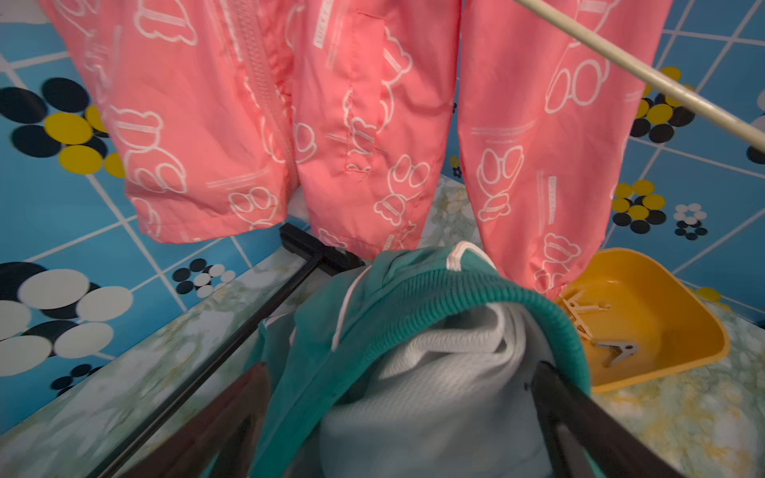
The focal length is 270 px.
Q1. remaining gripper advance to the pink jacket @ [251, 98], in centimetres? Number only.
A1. 16.4

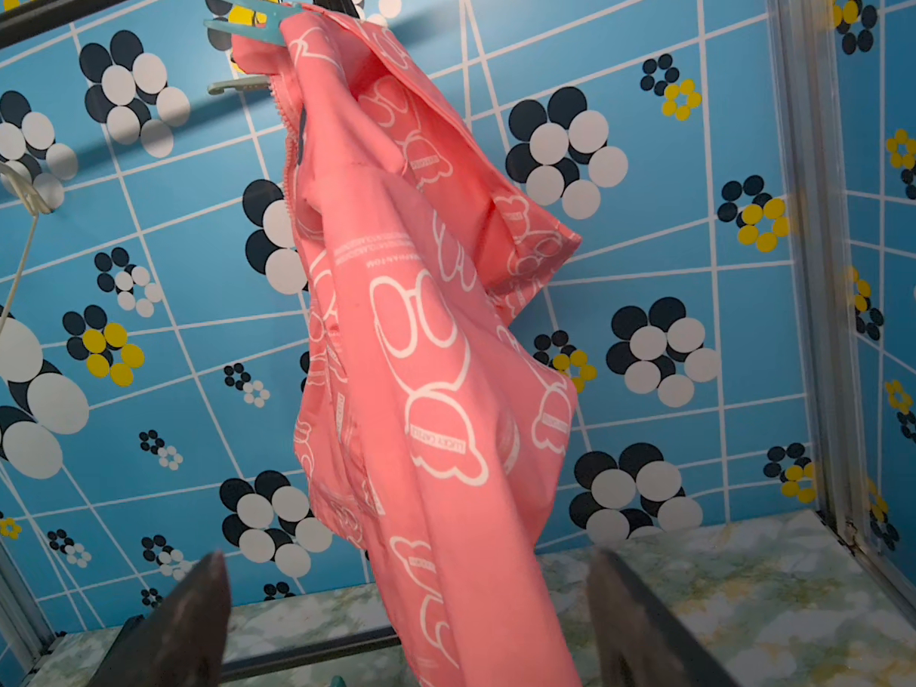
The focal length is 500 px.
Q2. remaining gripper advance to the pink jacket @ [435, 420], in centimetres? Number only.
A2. 6.3

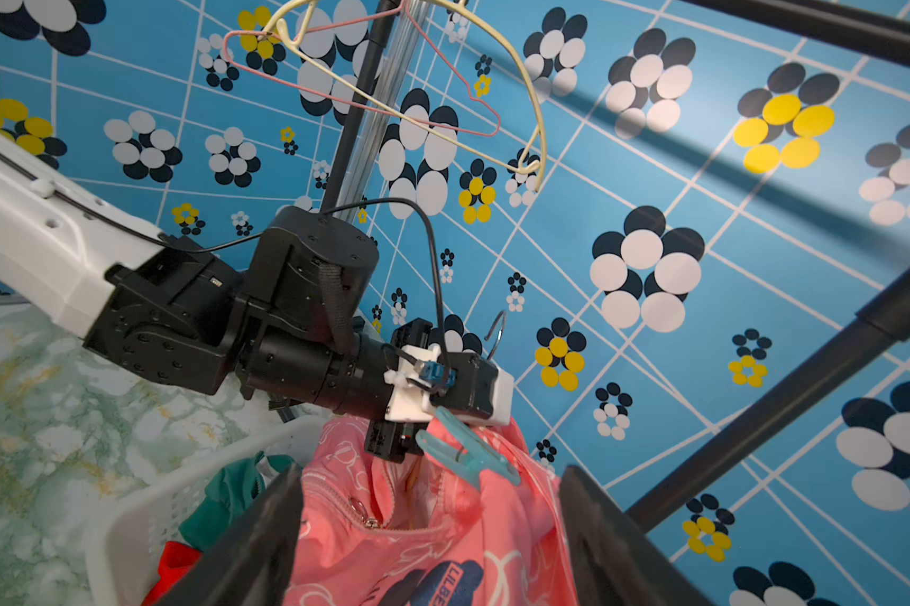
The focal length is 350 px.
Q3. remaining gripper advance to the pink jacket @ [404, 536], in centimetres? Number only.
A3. 8.4

